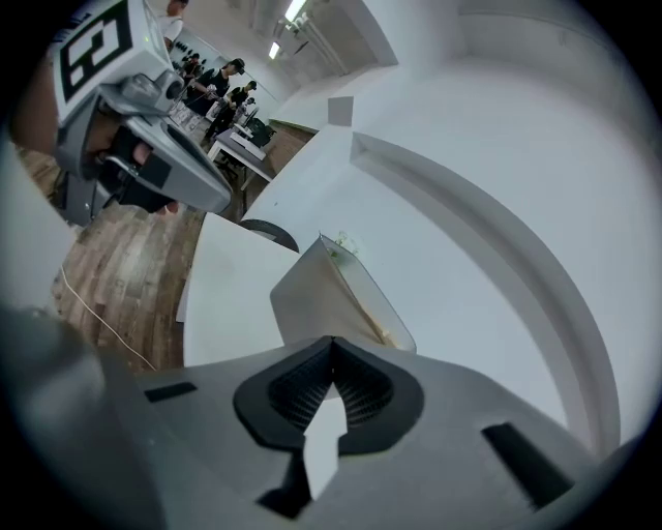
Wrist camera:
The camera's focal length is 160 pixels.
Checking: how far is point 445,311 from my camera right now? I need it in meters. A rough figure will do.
About 0.48 m.
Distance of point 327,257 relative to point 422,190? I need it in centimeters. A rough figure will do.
About 64 cm.
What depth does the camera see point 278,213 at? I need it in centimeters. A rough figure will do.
About 109 cm.
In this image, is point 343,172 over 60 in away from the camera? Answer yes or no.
No.
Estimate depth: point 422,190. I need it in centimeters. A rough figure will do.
About 65 cm.
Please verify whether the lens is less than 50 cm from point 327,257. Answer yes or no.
Yes.
